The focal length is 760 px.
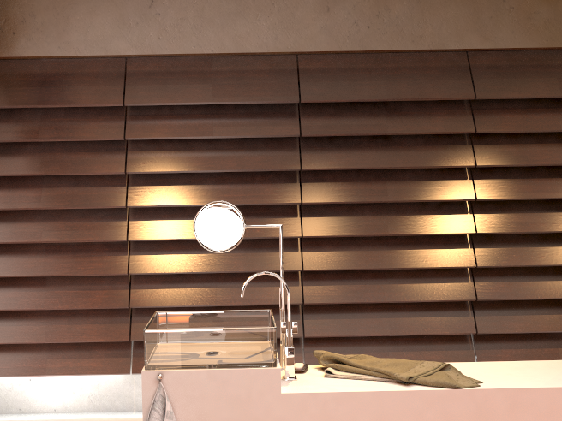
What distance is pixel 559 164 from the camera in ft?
14.3

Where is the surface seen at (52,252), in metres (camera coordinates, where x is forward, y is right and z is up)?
(4.27, -1.30, -0.24)

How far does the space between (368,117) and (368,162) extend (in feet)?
0.84

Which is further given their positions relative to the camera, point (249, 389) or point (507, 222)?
point (507, 222)

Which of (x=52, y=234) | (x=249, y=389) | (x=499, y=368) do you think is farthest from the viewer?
(x=52, y=234)

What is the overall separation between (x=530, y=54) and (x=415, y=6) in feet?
2.40

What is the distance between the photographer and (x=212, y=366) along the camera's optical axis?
2.31 m

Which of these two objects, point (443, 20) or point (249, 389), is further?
point (443, 20)

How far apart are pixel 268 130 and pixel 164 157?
60cm

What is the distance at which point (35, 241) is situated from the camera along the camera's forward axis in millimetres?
4191

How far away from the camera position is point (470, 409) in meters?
2.36

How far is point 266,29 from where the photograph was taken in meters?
4.31

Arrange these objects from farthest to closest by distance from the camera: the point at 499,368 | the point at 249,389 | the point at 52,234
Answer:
the point at 52,234
the point at 499,368
the point at 249,389

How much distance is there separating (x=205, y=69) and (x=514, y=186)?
6.15ft

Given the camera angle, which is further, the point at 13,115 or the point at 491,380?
the point at 13,115

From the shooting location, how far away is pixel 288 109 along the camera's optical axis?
434 cm

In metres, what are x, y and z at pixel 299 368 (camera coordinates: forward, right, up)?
(2.59, 0.06, -0.54)

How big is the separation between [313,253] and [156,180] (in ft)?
3.23

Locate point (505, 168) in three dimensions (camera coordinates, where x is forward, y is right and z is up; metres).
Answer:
(4.42, 1.28, 0.24)

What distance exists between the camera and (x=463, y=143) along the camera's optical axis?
4382 mm

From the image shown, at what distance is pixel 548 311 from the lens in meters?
4.43

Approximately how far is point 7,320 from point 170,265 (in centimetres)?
99

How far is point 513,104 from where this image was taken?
441cm
